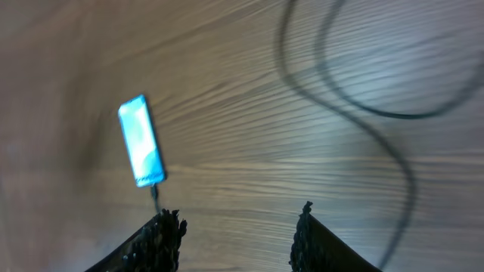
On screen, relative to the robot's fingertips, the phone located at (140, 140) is higher.
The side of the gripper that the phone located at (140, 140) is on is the left.
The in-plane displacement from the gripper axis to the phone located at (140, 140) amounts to 18.1 cm to the left and 12.0 cm down.
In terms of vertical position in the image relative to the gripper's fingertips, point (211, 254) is further down.
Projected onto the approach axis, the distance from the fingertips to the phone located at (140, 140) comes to 32.4 cm.
